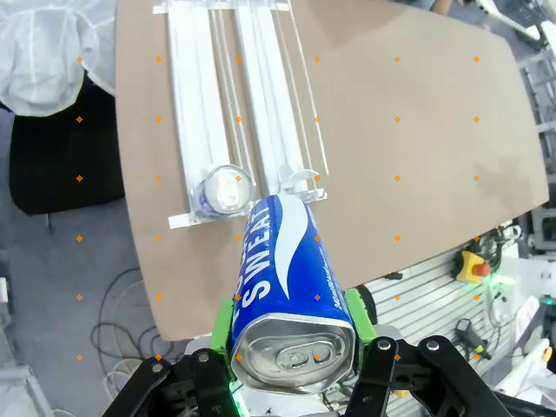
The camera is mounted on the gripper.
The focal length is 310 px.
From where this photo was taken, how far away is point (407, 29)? Looking through the camera, point (407, 29) is about 23.5 in away.
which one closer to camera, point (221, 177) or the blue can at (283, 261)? In the comparison between point (221, 177) and the blue can at (283, 261), the closer to the camera is the blue can at (283, 261).
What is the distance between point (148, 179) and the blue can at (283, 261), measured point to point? In the real scene, point (148, 179) and the blue can at (283, 261) are separated by 13.8 in, point to point.
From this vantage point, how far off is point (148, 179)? As far as I can tell, point (148, 179) is 16.3 in from the camera.
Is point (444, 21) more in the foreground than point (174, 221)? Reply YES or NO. NO
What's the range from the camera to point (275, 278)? Point (275, 278) appears at a camera distance of 4.9 in.
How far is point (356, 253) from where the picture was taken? In this image, the depth of point (356, 253) is roughly 20.8 in.
